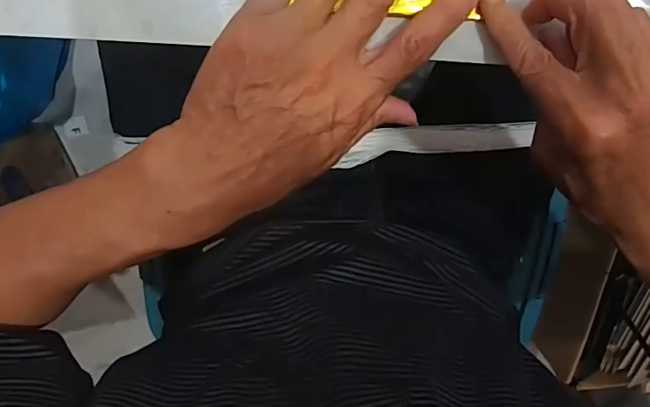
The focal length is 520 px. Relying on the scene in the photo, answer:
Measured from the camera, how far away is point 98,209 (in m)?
0.26

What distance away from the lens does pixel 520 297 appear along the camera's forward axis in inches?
26.53

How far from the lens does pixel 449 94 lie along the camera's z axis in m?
0.53

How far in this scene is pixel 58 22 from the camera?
0.25 meters

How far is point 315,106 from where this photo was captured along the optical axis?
24.1cm

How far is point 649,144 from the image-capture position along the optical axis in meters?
0.22

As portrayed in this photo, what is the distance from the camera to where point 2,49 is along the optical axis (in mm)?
609

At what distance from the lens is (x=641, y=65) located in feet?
0.68

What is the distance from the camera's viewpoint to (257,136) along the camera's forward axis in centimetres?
24.4
